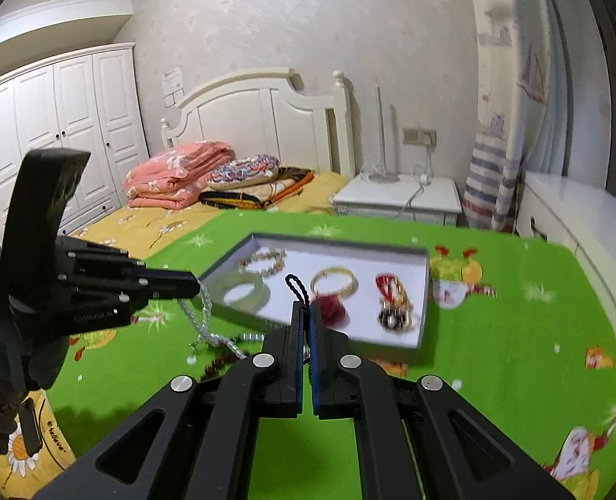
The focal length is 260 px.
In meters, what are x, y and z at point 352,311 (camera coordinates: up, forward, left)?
(-0.072, 0.296, -0.053)

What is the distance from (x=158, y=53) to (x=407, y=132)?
2.086 m

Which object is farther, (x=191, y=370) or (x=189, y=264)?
(x=189, y=264)

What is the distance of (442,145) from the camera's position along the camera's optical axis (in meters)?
1.089

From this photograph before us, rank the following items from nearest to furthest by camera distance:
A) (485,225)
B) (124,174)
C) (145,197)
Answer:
1. (485,225)
2. (145,197)
3. (124,174)

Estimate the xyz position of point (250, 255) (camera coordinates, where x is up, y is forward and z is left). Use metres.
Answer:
(-0.010, 0.433, 0.097)

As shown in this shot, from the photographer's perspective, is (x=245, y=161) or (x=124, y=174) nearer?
(x=245, y=161)

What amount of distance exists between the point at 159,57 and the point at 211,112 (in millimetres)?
909

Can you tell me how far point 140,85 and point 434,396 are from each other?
2801mm

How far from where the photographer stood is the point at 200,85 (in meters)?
1.399

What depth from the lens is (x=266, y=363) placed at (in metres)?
0.079

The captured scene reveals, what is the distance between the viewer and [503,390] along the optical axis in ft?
0.543

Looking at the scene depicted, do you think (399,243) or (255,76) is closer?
(399,243)

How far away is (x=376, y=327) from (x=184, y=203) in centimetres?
131.9

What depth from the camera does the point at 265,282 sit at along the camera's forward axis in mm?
365

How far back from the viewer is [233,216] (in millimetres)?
617

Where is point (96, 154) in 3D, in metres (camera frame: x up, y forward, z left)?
(0.829, 1.573, 1.829)

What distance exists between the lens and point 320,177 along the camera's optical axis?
1.297 m

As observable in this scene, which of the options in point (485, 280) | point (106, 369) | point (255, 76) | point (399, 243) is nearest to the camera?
point (106, 369)

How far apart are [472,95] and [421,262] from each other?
1.114 metres

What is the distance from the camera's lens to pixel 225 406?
2.33 inches

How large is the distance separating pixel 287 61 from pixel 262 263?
4.364 feet

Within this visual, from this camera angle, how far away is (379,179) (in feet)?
3.984
